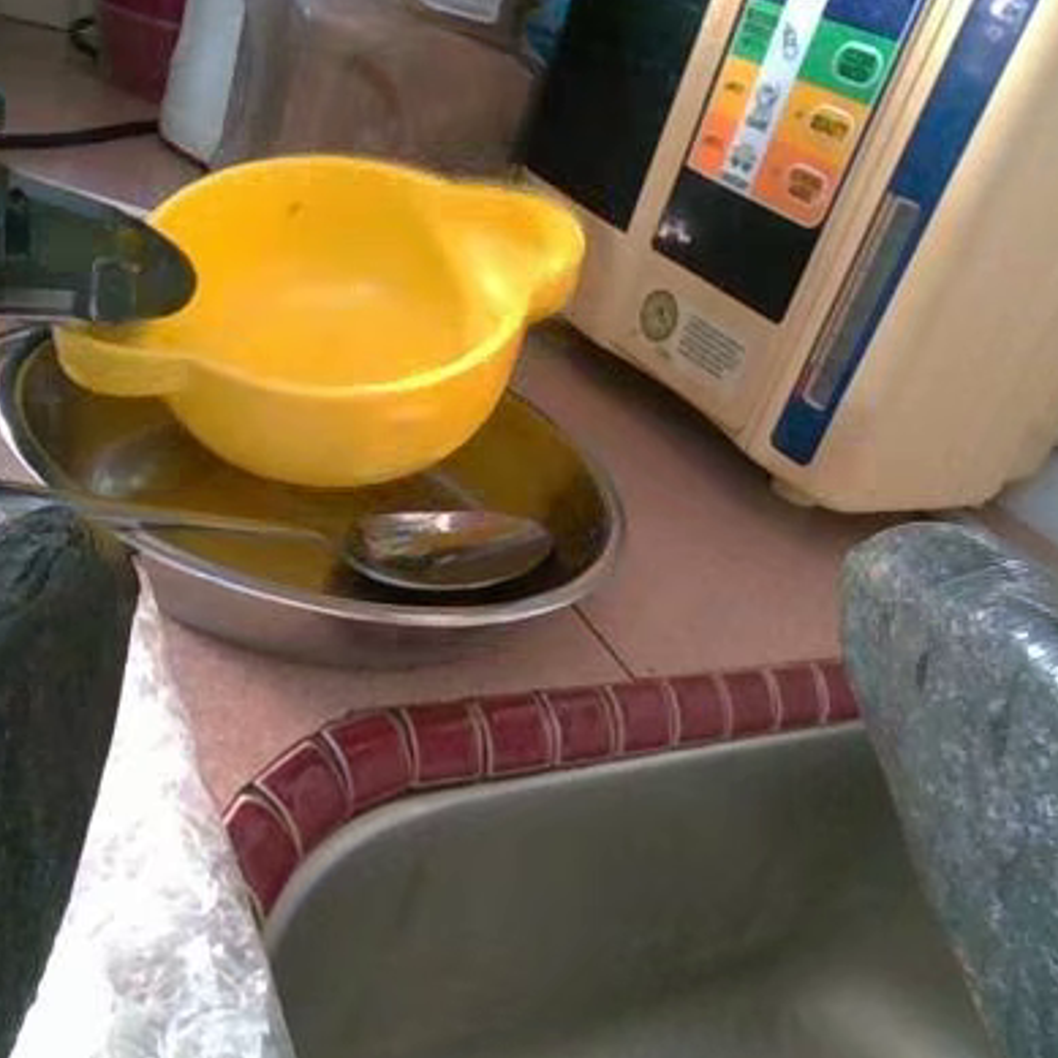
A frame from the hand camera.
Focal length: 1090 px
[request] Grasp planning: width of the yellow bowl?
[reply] 11.0 centimetres
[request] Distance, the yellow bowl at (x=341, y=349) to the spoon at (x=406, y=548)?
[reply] 9.2 centimetres
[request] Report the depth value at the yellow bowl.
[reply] 32.8 centimetres
